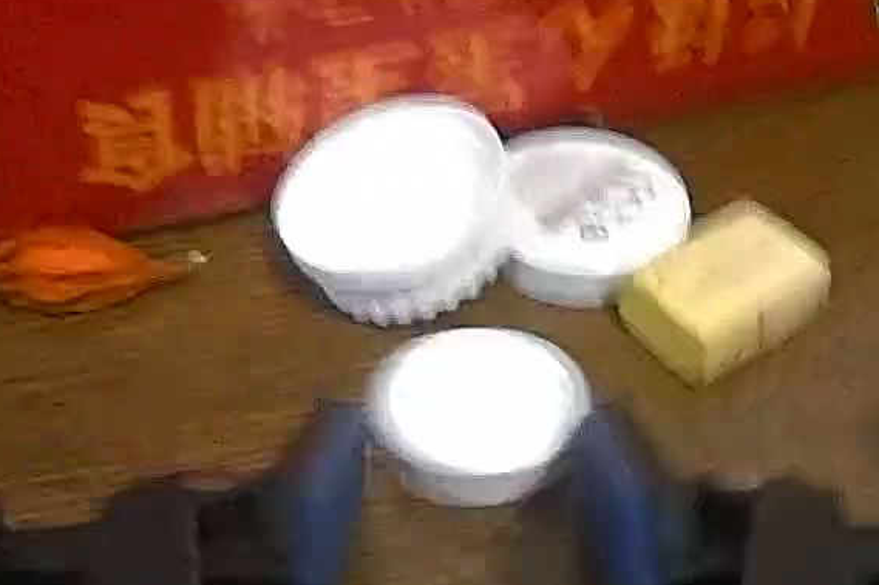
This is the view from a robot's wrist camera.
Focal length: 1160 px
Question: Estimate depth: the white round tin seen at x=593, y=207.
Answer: Estimated at 20.8cm.

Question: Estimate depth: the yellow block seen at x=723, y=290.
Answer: Estimated at 18.7cm.

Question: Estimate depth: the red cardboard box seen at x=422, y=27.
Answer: Estimated at 20.7cm.

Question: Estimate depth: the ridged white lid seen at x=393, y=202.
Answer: Estimated at 19.3cm.

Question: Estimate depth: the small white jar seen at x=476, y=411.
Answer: Estimated at 16.8cm.

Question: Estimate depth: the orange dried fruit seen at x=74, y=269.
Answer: Estimated at 19.0cm.

